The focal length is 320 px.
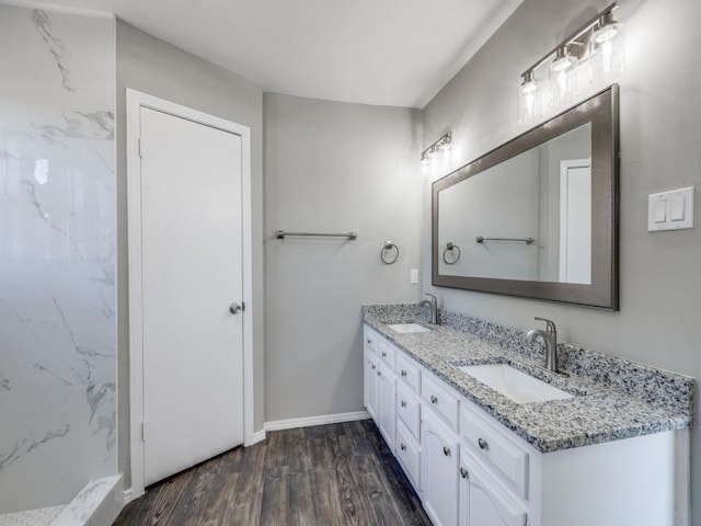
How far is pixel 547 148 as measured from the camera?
1410 mm

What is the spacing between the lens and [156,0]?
5.05 ft

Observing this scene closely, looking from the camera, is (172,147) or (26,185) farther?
(172,147)

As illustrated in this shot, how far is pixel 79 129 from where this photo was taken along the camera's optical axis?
62.5 inches

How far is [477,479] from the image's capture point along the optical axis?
109cm

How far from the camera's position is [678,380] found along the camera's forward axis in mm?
924

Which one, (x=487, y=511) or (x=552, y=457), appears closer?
(x=552, y=457)

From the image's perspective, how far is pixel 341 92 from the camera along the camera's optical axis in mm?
2361

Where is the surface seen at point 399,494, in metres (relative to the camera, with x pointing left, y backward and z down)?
(-0.26, -1.71, 1.25)

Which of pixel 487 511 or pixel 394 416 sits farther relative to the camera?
pixel 394 416

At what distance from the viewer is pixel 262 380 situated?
2.28m

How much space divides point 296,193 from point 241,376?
1362 mm

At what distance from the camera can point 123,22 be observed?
1674 mm

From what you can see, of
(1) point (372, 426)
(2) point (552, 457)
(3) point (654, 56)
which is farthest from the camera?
(1) point (372, 426)

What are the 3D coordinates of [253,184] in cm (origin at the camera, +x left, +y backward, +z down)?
(67, -220, -54)

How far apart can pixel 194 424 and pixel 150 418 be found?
0.26 m

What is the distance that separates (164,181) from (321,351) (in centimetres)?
157

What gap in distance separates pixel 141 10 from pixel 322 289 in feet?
6.25

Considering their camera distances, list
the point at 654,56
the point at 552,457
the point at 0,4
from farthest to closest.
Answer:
the point at 0,4 > the point at 654,56 > the point at 552,457

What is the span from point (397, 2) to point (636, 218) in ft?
4.65

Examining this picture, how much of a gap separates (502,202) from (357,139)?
128 cm

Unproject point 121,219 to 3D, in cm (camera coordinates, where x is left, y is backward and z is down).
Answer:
(121, -168, -23)

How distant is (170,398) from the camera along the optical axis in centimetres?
185
